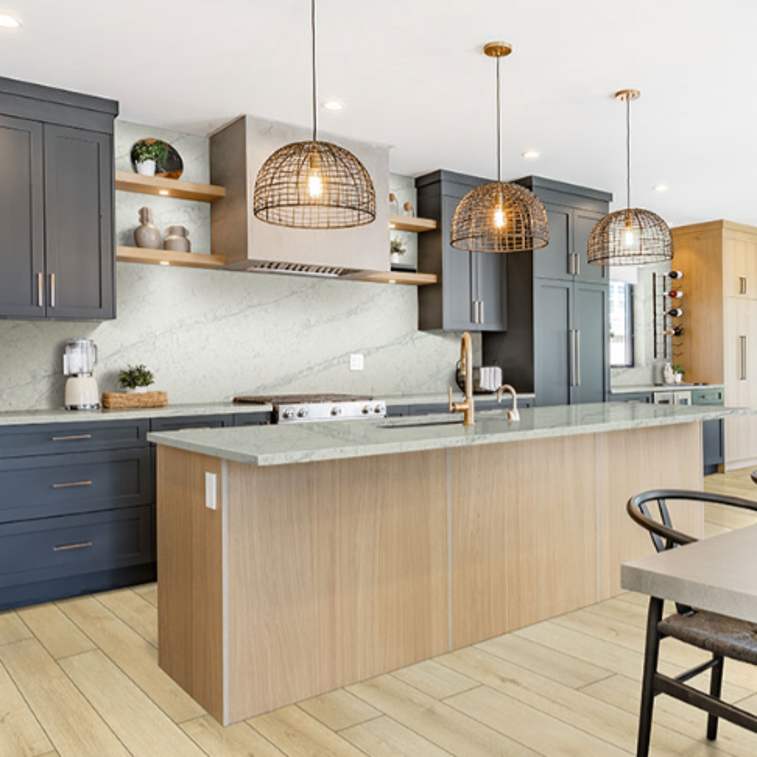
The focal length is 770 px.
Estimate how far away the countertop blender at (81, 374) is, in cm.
421.9
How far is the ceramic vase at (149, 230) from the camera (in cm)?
443.8
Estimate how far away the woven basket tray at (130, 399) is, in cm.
424.6
